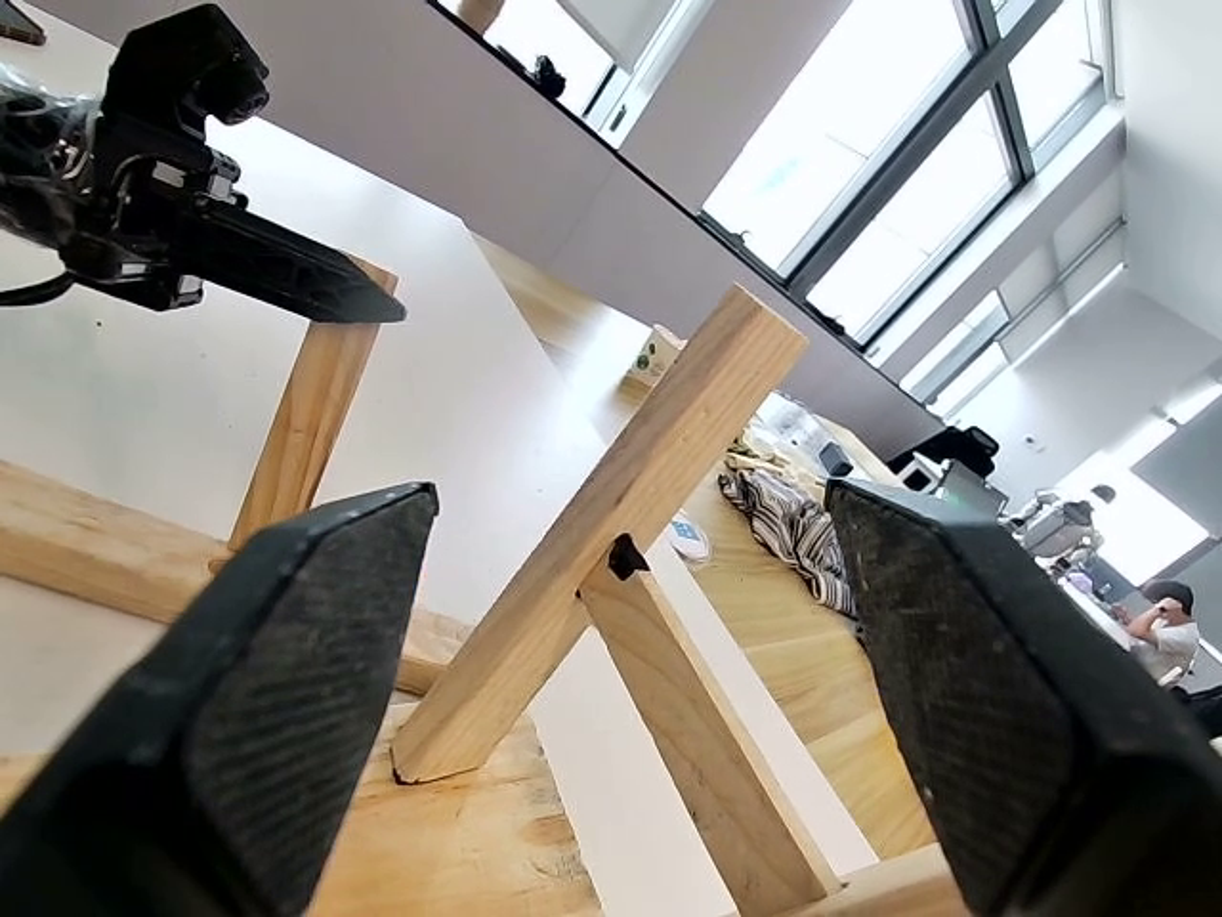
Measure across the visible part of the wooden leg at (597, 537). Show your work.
Real span ≈ 21.4 cm
Endpoints: (408, 780), (772, 313)
Apparent span = √((772 - 408)² + (780 - 313)²) = 592 px
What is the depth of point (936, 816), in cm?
7.3
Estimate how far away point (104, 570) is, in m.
0.22
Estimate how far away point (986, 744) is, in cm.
6.3
